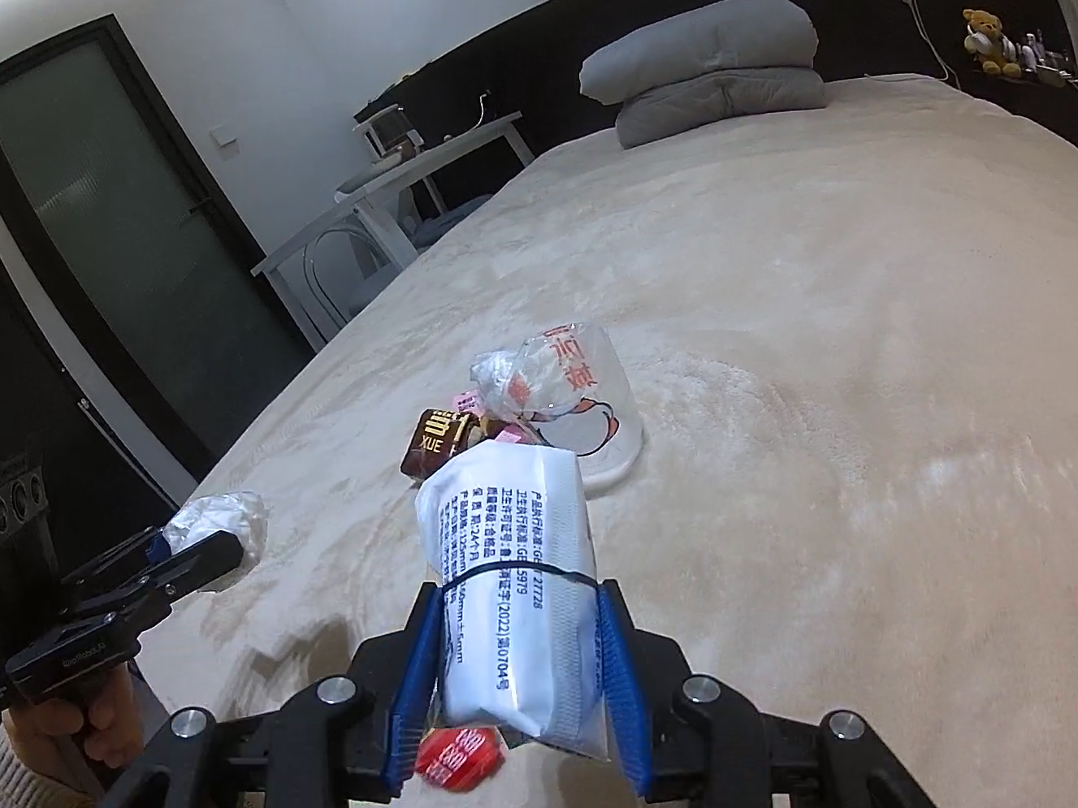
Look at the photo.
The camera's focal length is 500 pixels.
> 0.06 m wide hole, the white packet at (522, 645) pass or not
(yes/no)
Yes
> What's the length of the vector from the cream blanket at (888, 319) to the white packet at (522, 645)?
Around 0.320 m
> Find the distance between the cream blanket and the camera.
Around 0.249 m
> Depth of the white packet at (522, 645) from the viewer?
Around 0.096 m
